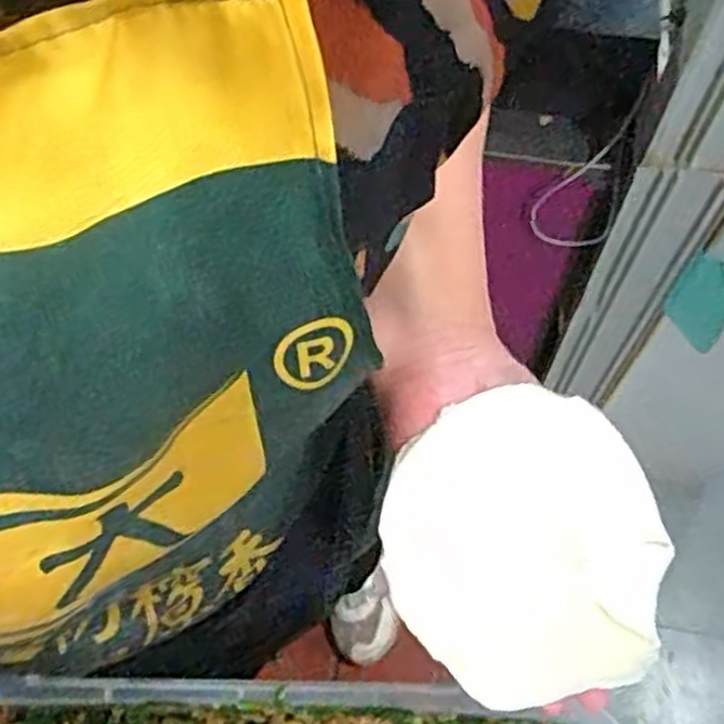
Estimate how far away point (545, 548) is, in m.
0.338
